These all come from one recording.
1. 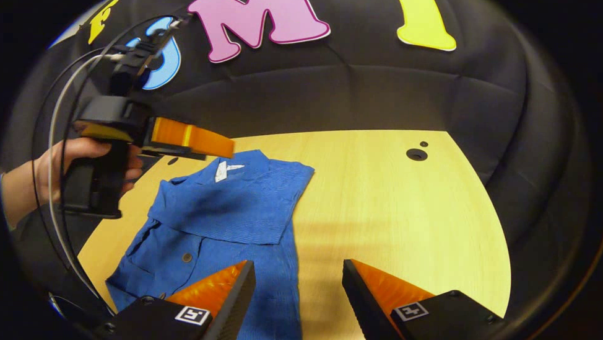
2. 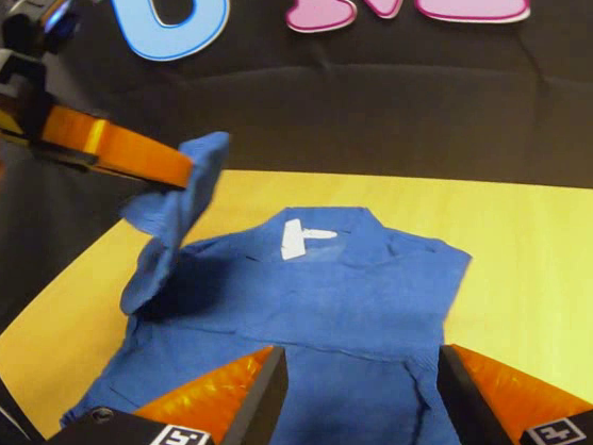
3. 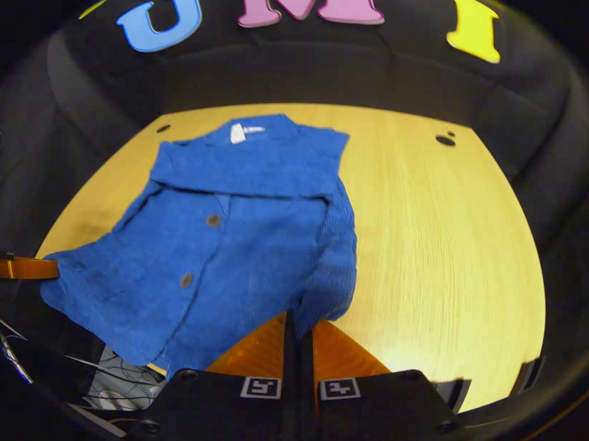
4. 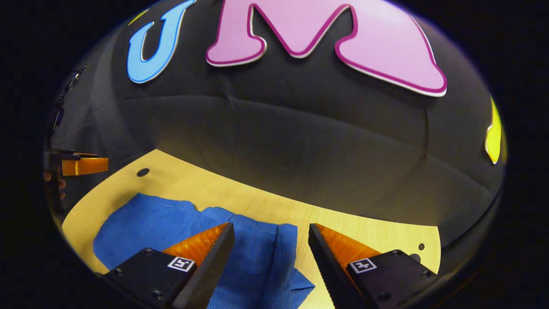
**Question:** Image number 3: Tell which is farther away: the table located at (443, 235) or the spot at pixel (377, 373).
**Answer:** The table located at (443, 235).

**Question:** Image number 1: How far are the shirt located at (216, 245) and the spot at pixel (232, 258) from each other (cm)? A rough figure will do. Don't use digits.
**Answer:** Five centimetres.

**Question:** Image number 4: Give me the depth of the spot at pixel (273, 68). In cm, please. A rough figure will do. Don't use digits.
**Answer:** Nineteen centimetres.

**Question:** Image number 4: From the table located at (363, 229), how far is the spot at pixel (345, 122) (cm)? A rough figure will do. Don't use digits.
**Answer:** Twenty-seven centimetres.

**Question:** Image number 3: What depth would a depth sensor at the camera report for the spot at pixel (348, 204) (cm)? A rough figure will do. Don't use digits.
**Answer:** Thirty-two centimetres.

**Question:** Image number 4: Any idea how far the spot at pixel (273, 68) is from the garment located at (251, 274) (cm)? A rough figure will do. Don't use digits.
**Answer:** Thirty-six centimetres.

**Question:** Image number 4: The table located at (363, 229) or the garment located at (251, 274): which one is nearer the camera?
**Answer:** The garment.

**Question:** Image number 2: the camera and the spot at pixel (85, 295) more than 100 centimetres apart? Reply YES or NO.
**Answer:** NO.

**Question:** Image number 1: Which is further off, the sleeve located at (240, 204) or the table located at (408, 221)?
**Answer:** The sleeve.

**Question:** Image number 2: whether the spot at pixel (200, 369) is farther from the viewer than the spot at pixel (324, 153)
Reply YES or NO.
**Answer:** NO.

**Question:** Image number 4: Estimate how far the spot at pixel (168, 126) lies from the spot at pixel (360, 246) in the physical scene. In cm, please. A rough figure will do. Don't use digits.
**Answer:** Fifty-two centimetres.

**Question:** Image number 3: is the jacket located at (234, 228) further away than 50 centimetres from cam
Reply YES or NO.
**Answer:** NO.

